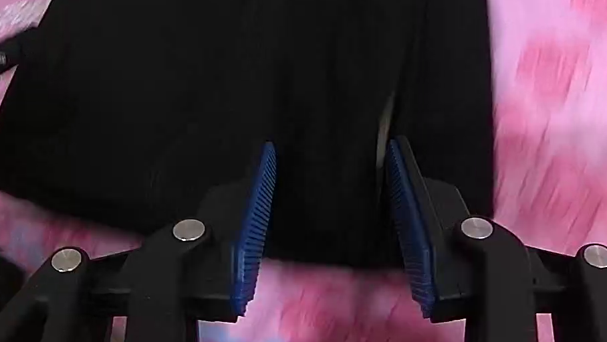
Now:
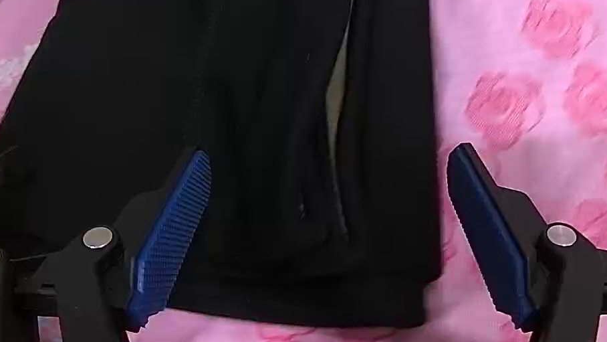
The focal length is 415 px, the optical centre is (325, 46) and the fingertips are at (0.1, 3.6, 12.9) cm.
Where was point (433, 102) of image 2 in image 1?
[489, 58]
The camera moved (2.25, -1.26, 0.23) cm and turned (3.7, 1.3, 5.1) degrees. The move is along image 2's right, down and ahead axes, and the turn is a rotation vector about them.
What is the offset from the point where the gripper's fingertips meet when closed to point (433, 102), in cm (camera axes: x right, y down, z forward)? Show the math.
Same point in image 1: (489, 58)
Lens distortion: too large to triangulate
Estimated depth ≈ 17.8 cm
Right of the camera ≈ 4.8 cm
Down from the camera ≈ 2.5 cm
Offset = (right, down, depth) - fingertips = (4.8, 2.5, 17.8) - (0.1, 3.6, 12.9) = (4.7, -1.1, 4.9) cm
Would the fingertips close on that exact spot? no
